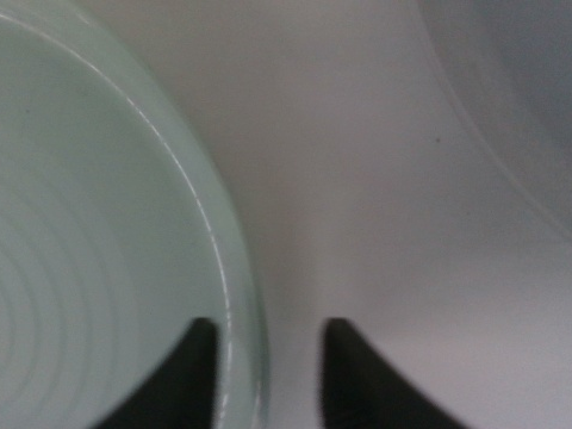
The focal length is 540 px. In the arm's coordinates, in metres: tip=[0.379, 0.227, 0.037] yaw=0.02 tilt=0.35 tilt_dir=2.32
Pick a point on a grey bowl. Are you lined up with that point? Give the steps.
Grey bowl: pixel (561, 109)
Going straight down, the gripper lands at: (286, 326)
Offset right in the picture ≈ 0.061 m
Offset up in the picture ≈ 0.055 m
Picture right, in the arm's axes = (cos(yaw), sin(yaw)) = (cos(0.02), sin(0.02)) = (1.000, 0.020)
Picture up, in the arm's axes = (-sin(yaw), cos(yaw)) = (-0.020, 1.000)
Move = offset right * picture right + offset up * picture up = 0.061 * (1.000, 0.020) + 0.055 * (-0.020, 1.000) = (0.060, 0.056) m
Target = tip + move = (0.379, 0.227) + (0.060, 0.056) = (0.439, 0.283) m
Length of the move = sqrt(0.060^2 + 0.056^2) = 0.082 m
Lined up (within 0.02 m)? 0.082 >= 0.02, so no
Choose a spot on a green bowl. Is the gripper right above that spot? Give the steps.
Green bowl: pixel (14, 240)
Going straight down, the gripper lands at: (286, 326)
Offset right in the picture ≈ -0.073 m
Offset up in the picture ≈ 0.021 m
Picture right, in the arm's axes = (cos(yaw), sin(yaw)) = (cos(0.02), sin(0.02)) = (1.000, 0.020)
Picture up, in the arm's axes = (-sin(yaw), cos(yaw)) = (-0.020, 1.000)
Move = offset right * picture right + offset up * picture up = -0.073 * (1.000, 0.020) + 0.021 * (-0.020, 1.000) = (-0.073, 0.020) m
Target = tip + move = (0.379, 0.227) + (-0.073, 0.020) = (0.306, 0.247) m
Length of the move = sqrt((-0.073)^2 + 0.020^2) = 0.076 m
Lined up (within 0.02 m)? 0.076 >= 0.02, so no
